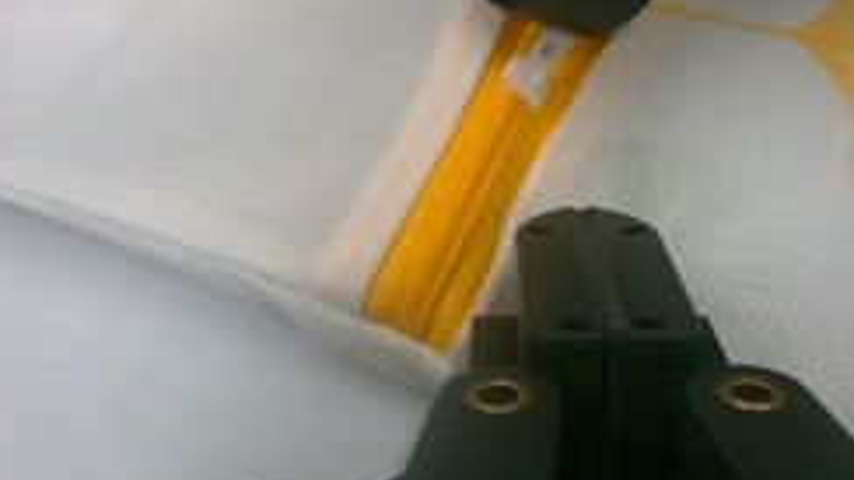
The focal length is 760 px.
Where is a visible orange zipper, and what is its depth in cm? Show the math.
Pixel: (442, 254)
Endpoints: (442, 157), (517, 195)
Apparent size = sqrt((517 - 442)^2 + (195 - 157)^2) = 84 px
Actual size ≈ 1.3 cm
Depth = focal length * actual size / apparent size = 760 * 1.3 / 84 = 11.8 cm
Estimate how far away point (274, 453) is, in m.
0.105
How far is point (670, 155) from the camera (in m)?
0.121
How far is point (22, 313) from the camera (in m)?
0.115
